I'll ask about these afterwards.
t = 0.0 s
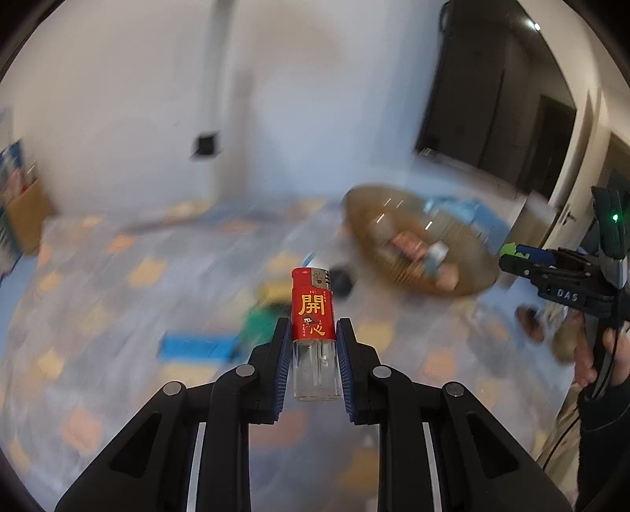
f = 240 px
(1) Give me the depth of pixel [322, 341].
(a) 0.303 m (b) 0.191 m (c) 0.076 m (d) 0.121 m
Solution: d
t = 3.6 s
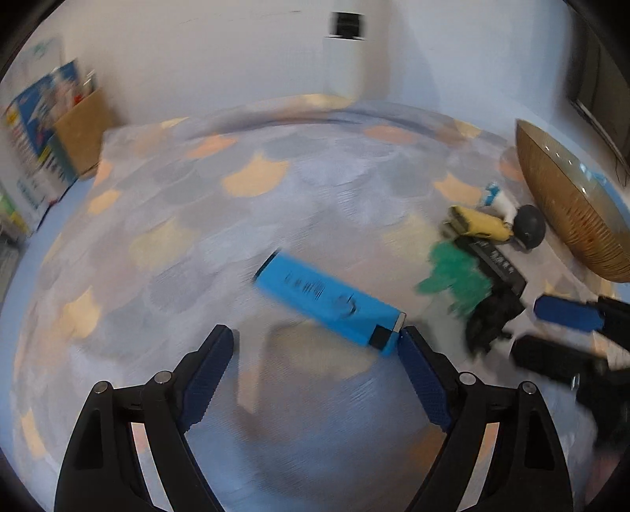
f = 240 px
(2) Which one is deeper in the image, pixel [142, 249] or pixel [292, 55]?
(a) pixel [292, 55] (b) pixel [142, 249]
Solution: a
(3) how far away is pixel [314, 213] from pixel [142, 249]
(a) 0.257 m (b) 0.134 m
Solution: b
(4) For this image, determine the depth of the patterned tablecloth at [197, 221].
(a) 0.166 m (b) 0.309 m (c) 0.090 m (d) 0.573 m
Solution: a
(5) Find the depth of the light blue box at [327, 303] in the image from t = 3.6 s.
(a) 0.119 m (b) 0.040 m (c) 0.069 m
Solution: a
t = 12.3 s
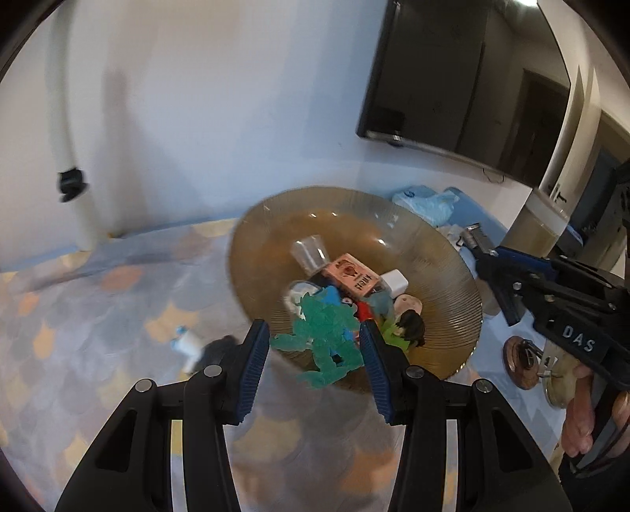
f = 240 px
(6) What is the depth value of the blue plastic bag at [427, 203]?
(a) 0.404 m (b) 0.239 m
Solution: a
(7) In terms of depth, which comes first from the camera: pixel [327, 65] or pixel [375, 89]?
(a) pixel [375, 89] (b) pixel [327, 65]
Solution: a
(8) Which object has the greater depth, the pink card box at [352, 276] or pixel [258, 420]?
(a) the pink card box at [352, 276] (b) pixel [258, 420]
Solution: a
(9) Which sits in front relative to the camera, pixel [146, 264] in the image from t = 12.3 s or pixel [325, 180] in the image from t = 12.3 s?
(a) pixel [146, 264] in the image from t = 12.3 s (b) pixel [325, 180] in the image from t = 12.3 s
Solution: a
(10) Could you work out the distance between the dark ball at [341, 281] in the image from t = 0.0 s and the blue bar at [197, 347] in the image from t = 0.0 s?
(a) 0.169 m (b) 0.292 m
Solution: a
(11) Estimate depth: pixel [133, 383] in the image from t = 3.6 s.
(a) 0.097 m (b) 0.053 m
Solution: a
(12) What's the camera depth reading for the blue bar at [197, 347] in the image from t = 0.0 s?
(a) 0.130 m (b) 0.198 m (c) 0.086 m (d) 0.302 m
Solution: b
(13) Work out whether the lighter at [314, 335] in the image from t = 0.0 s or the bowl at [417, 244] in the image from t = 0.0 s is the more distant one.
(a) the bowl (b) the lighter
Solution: a
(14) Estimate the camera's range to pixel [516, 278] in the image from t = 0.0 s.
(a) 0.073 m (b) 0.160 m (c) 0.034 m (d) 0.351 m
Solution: d
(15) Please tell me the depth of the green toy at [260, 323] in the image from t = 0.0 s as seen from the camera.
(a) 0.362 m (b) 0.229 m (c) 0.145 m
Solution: b
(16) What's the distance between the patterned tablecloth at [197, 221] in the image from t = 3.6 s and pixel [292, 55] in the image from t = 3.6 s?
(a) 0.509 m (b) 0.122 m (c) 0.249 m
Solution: c
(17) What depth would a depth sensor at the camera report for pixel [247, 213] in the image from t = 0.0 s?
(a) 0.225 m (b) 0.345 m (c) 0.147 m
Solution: b
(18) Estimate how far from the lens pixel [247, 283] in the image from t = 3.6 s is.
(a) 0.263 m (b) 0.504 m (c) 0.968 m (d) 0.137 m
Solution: d
